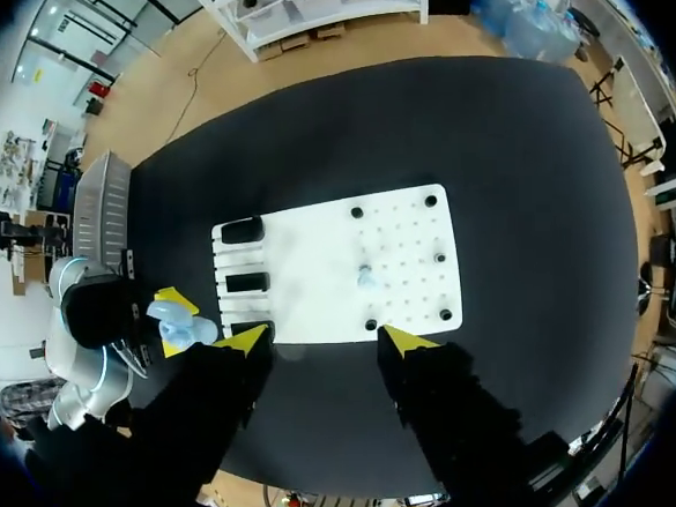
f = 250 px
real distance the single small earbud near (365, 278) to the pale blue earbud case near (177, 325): 17.0 cm
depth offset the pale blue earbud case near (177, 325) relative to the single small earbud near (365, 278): -7.8 cm
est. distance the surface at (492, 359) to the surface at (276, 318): 26.5 cm
